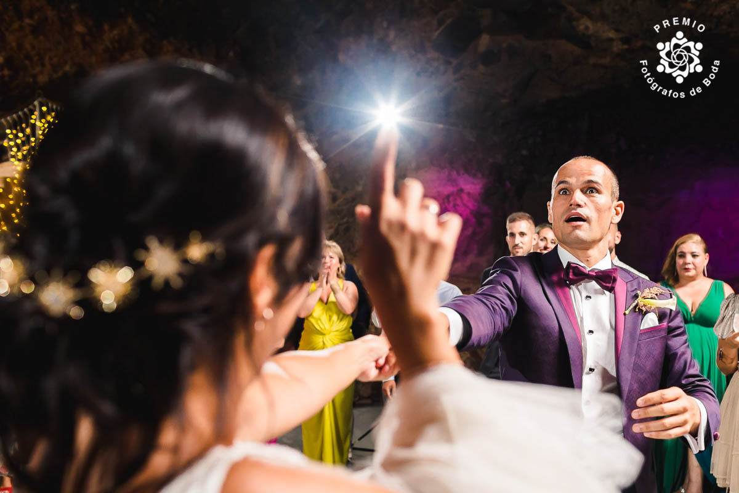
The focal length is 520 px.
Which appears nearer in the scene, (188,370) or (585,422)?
(188,370)

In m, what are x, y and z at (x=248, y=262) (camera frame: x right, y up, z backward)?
(-0.14, -0.02, -0.59)

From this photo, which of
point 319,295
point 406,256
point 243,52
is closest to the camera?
point 406,256

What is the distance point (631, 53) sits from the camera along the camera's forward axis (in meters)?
6.73

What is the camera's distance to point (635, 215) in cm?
709

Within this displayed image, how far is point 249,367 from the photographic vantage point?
25.0 inches

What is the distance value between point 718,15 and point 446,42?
328 cm

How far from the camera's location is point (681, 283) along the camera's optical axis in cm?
461

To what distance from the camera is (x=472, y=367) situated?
288 inches

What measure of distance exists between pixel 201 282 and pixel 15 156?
10.3ft

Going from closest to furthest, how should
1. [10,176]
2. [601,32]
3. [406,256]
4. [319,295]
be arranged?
[406,256]
[10,176]
[319,295]
[601,32]

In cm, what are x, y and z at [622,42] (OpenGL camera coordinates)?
(322, 260, -661)

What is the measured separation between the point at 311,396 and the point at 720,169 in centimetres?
743

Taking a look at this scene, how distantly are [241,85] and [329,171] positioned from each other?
7.63 meters

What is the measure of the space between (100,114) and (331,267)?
3.84 meters

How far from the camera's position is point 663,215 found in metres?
7.00

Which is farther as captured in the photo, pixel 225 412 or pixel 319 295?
pixel 319 295

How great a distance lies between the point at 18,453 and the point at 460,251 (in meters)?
7.25

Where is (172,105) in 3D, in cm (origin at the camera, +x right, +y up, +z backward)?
(-21, 15, -56)

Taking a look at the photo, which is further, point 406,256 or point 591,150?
point 591,150

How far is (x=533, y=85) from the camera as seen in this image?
740cm

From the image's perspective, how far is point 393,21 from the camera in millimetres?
7609

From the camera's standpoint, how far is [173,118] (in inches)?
22.0
